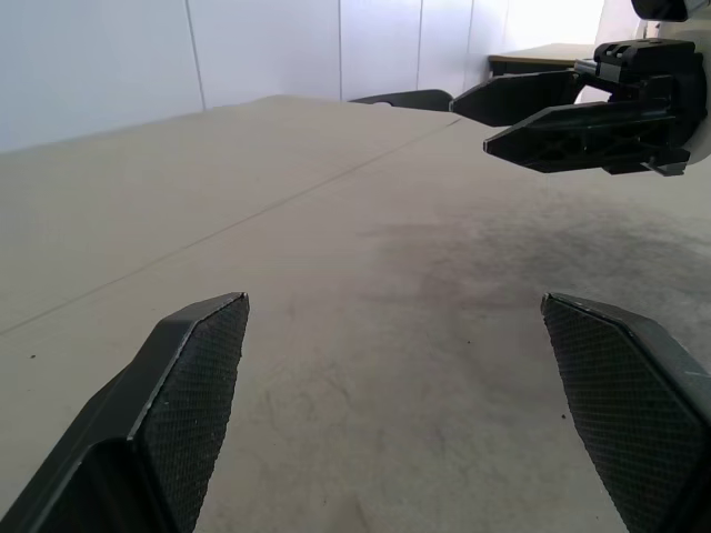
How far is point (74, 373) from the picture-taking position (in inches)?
7.45

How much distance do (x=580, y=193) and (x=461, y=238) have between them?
15.3cm

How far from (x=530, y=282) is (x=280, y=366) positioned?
0.504 ft

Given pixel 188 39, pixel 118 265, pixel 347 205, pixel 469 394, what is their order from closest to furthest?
pixel 469 394, pixel 118 265, pixel 347 205, pixel 188 39

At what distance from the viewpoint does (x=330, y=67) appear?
0.855 m

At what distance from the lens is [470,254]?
284 mm

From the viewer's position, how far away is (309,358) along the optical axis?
0.658ft

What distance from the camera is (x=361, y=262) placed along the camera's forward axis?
0.272 m

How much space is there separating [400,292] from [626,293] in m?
0.130

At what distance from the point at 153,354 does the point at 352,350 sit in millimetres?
141

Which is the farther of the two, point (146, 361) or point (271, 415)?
point (271, 415)

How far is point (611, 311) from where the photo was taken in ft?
0.275

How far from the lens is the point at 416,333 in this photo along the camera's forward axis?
21.6 centimetres

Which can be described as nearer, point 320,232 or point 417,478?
point 417,478

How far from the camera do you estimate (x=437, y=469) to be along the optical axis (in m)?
0.154

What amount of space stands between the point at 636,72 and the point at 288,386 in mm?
198

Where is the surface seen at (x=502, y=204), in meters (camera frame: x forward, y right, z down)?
(0.355, 0.118, -0.054)

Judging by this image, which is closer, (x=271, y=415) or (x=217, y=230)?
(x=271, y=415)

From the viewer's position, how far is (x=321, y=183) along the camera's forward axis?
1.266 ft

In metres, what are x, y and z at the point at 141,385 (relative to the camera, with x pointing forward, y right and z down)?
(0.063, -0.032, 0.017)

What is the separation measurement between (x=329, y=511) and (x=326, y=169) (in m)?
0.327

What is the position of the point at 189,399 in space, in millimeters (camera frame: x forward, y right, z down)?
(71, -27, 21)

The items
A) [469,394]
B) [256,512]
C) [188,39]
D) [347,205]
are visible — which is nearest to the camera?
[256,512]
